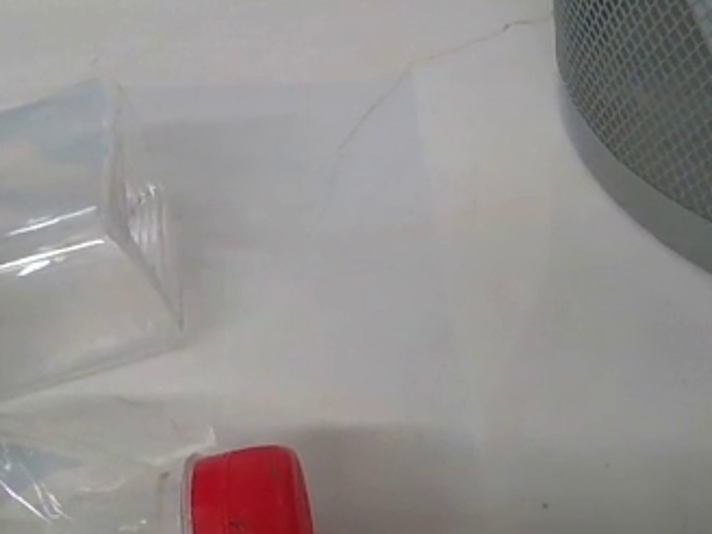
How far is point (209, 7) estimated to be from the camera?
0.344 metres

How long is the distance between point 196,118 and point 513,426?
0.162 metres

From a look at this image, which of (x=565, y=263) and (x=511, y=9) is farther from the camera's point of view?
(x=511, y=9)

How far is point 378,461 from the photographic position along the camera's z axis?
191 mm

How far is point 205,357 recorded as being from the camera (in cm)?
22.1

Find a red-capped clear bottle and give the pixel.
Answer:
(46,517)

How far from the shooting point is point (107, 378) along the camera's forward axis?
222 millimetres

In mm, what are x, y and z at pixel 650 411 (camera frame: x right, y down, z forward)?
(66, 32, 186)

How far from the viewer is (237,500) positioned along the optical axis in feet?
0.489

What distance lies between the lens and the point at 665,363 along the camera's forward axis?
19.4cm

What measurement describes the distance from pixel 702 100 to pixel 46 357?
16.9 cm

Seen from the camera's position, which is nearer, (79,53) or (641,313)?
(641,313)

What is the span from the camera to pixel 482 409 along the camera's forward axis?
19.5cm

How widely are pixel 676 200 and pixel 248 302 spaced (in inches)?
4.47

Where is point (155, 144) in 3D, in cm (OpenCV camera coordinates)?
(-6.6, -4.0, 28.9)

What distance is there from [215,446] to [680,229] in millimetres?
126

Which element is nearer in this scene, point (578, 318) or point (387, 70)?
point (578, 318)

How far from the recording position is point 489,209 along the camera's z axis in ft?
0.785
